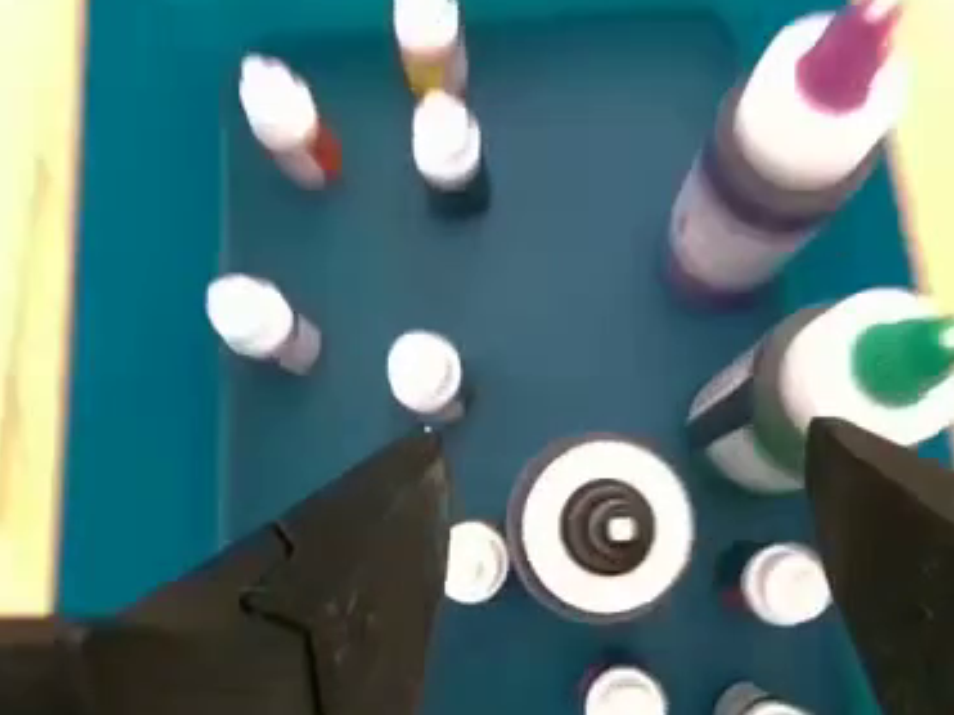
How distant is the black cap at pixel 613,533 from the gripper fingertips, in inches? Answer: That's about 1.1 in.
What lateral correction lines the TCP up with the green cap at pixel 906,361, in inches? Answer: 1.7 in to the right, more or less.
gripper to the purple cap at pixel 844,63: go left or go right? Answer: Right, no doubt.
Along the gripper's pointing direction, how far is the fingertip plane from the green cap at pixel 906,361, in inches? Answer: I'd say 0.8 in.
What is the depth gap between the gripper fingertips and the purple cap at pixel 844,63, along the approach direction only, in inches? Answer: About 2.1 in.
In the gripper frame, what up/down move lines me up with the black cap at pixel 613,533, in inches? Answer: Move the gripper 0.9 in down.
